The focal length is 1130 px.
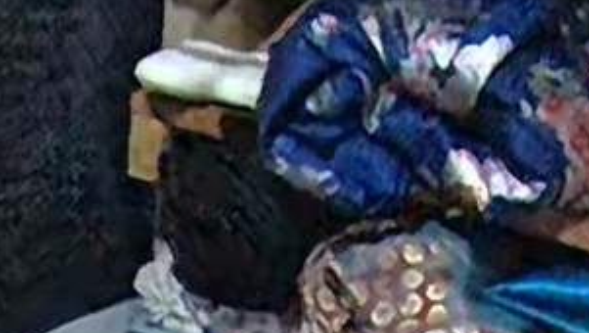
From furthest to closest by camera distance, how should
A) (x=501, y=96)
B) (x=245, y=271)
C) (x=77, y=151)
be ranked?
1. (x=77, y=151)
2. (x=245, y=271)
3. (x=501, y=96)

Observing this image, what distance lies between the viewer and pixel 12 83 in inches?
40.68

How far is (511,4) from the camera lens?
81.2cm

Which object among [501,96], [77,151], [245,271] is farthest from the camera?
[77,151]

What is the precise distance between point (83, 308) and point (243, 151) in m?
0.28

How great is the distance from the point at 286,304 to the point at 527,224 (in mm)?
240

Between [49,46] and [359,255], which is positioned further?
[49,46]

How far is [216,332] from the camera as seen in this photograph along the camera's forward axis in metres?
1.02

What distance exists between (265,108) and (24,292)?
334 mm

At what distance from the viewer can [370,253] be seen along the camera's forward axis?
2.838 feet

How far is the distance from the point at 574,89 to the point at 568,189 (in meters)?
0.08

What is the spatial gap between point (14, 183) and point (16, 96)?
79mm

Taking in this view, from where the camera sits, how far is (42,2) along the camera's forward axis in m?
1.04

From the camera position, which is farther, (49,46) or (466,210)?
(49,46)

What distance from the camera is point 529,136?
2.592 feet

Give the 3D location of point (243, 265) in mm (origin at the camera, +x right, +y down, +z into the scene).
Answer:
(-44, 85, 987)

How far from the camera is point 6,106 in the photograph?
1.03m

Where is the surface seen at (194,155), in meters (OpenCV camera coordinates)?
(-0.087, -0.010, 0.994)

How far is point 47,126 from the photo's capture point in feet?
3.51

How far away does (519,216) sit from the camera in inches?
32.32

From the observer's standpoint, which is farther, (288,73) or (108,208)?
(108,208)

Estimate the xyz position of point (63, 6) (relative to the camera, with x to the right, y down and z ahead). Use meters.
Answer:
(-0.212, -0.147, 1.055)

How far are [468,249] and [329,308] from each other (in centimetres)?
11.9
